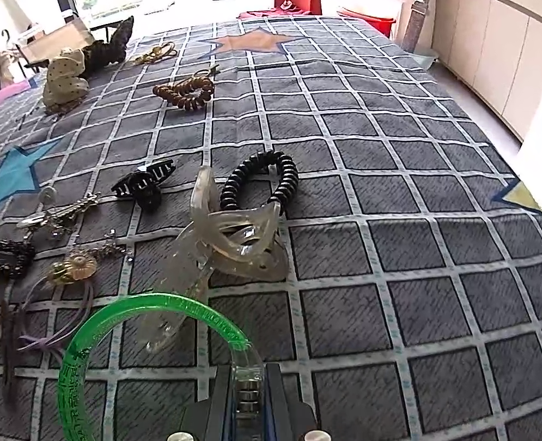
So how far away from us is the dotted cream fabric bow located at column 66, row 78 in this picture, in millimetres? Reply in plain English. The distance from the camera to the dotted cream fabric bow located at column 66, row 78 is 335 millimetres.
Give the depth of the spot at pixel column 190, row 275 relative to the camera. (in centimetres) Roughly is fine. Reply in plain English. The spot at pixel column 190, row 275 sits 15 centimetres from the camera.
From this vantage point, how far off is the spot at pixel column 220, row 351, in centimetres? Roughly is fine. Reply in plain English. The spot at pixel column 220, row 351 appears at a camera distance of 13 centimetres.
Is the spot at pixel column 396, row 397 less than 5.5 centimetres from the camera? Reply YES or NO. NO
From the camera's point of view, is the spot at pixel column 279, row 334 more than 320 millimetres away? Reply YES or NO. NO
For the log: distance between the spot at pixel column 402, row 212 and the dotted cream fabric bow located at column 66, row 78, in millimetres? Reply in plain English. The distance from the spot at pixel column 402, row 212 to the dotted cream fabric bow located at column 66, row 78 is 398 millimetres.
